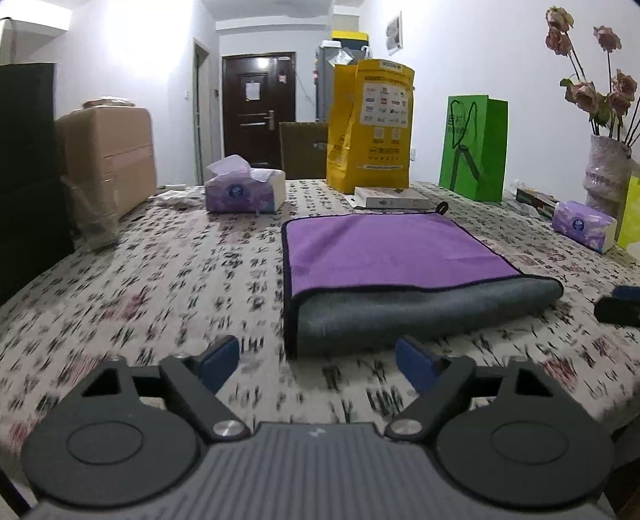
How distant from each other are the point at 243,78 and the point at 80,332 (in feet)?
16.39

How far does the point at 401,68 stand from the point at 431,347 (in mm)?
599

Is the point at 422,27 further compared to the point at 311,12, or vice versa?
the point at 311,12

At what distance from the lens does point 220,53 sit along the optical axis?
388.8 cm

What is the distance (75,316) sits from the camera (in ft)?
0.77

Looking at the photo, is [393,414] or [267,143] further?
[267,143]

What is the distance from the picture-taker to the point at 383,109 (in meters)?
0.58

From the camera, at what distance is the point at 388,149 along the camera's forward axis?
63.6cm

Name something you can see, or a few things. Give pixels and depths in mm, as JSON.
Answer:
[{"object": "counter", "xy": [157, 278], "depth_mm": 315}, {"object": "white flat box", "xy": [391, 198], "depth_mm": 560}, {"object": "towel", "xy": [385, 254], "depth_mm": 366}, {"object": "yellow bag", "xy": [370, 124], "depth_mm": 597}]

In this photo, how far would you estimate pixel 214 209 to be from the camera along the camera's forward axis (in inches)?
21.12

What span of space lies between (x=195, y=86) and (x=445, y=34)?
311.5 centimetres

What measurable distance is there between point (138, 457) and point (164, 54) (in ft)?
10.56

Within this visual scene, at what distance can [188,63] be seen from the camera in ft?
8.86

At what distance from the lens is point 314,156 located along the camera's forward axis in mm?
1343

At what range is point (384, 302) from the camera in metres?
0.24

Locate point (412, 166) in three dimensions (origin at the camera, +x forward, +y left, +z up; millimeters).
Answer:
(2073, -672, 684)

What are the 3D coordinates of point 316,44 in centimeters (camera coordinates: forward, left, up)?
(396.7, 5.5, 342.9)

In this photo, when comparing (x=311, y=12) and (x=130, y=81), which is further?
(x=311, y=12)
